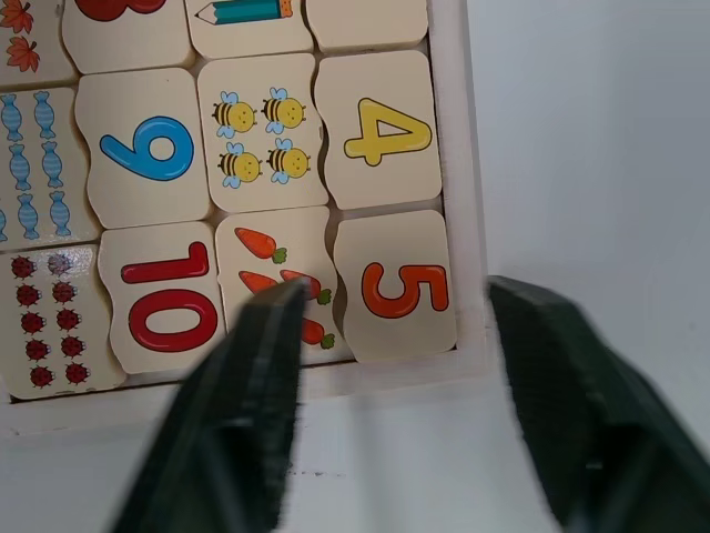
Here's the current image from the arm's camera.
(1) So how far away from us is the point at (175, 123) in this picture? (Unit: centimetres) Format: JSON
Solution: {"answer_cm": 9.9}
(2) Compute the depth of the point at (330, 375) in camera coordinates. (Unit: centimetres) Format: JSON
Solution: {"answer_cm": 11.2}
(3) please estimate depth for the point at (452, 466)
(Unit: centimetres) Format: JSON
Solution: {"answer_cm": 11.8}
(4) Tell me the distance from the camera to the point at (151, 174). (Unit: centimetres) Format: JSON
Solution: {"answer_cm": 10.1}
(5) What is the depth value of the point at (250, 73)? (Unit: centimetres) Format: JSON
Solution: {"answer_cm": 9.9}
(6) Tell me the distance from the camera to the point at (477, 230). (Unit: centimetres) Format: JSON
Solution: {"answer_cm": 10.9}
